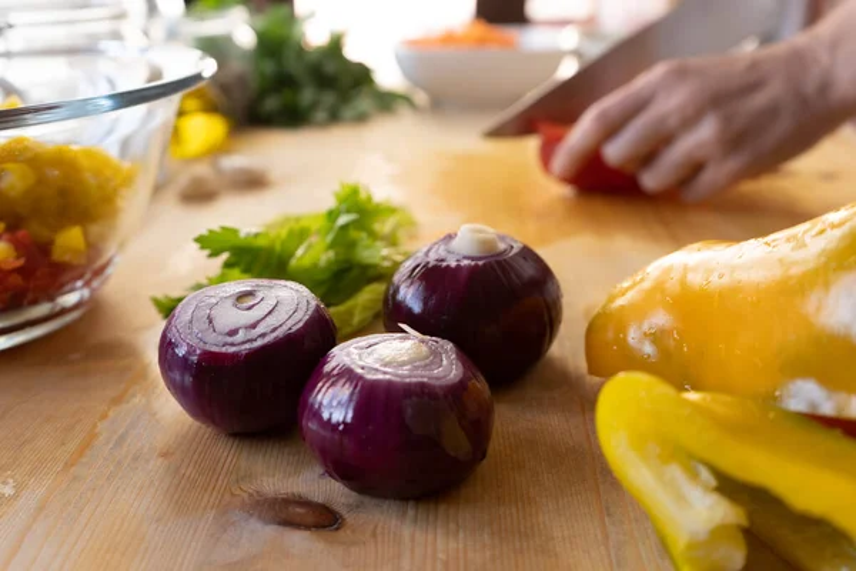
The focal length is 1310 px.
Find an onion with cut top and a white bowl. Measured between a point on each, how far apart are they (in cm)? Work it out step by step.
Onion with cut top: pixel (397, 416), depth ≈ 50.3 cm
White bowl: pixel (484, 69), depth ≈ 101.9 cm
Gap across the image ≈ 22.6 cm
Depth gap = 101.9 - 50.3 = 51.6 cm
Straight-line distance = √(gap across the image² + depth gap²) = √(22.6² + 51.6²) = 56.3 cm
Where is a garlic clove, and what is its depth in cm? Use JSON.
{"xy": [240, 172], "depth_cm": 82.6}
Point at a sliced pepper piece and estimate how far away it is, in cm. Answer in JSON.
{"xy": [591, 170], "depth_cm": 79.0}
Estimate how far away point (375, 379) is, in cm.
50.8
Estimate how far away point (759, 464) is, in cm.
47.9
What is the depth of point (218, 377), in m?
0.532
